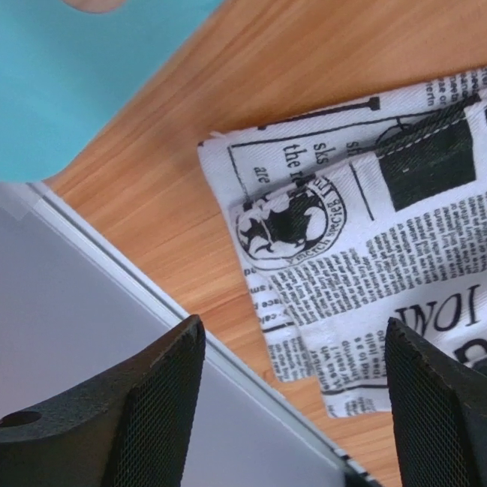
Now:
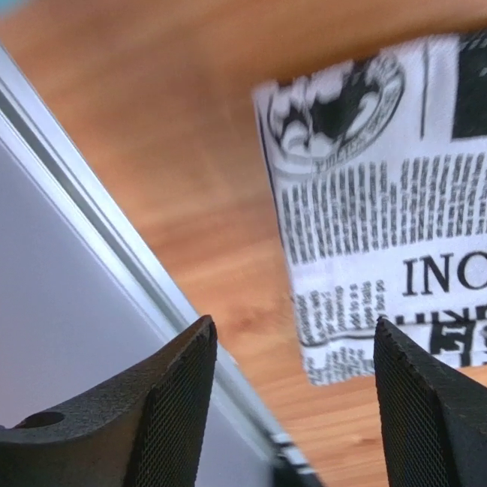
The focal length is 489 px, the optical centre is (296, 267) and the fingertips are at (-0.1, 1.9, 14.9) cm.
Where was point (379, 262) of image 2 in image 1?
[374, 314]
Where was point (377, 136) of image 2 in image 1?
[338, 235]
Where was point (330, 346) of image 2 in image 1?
[348, 394]
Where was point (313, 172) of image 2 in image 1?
[287, 265]
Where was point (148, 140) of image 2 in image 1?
[169, 248]
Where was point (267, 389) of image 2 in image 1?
[315, 416]
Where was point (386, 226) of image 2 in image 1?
[369, 286]
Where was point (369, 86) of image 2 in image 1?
[311, 199]
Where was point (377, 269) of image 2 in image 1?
[374, 320]
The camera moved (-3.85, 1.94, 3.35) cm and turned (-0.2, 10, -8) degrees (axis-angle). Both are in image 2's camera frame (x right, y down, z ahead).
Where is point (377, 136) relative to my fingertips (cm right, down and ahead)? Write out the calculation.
Match in image 1: (338, 235)
Lens distortion: small
Corrected for the turn = (338, 235) rotated by (0.2, -10, 8) degrees = (257, 233)
Parallax in x = 257 - 377 = -120 px
Pixels from centre = 257 - 296 = -39 px
Depth = (focal length * move right - pixels from centre * move ahead) / parallax = (489 * (-3.85) - (-39) * 3.35) / (-120) = (-1882.65 - (-130.65)) / (-120) = -1752 / (-120) = 14.6 cm
Right of the camera = (x - centre x) * depth / focal length = (377 - 296) * 14.6 / 489 = 2.4 cm
Down from the camera = (y - centre y) * depth / focal length = (136 - 267) * 14.6 / 489 = -3.9 cm
Offset = (right, down, depth) - fingertips = (2.4, -3.9, 14.6) - (-0.1, 1.9, 14.9) = (2.5, -5.8, -0.3) cm
Between the fingers? no
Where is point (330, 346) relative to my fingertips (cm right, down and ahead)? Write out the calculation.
Match in image 1: (348, 394)
Lens distortion: small
Corrected for the turn = (348, 394) rotated by (0.2, -10, 8) degrees = (245, 392)
Parallax in x = 245 - 330 = -85 px
Pixels from centre = 245 - 296 = -51 px
Depth = (focal length * move right - pixels from centre * move ahead) / parallax = (489 * (-3.85) - (-51) * 3.35) / (-85) = (-1882.65 - (-170.85)) / (-85) = -1711.8 / (-85) = 20.1 cm
Right of the camera = (x - centre x) * depth / focal length = (330 - 296) * 20.1 / 489 = 1.4 cm
Down from the camera = (y - centre y) * depth / focal length = (346 - 267) * 20.1 / 489 = 3.2 cm
Offset = (right, down, depth) - fingertips = (1.4, 3.2, 20.1) - (-0.1, 1.9, 14.9) = (1.5, 1.3, 5.2) cm
Between the fingers? no
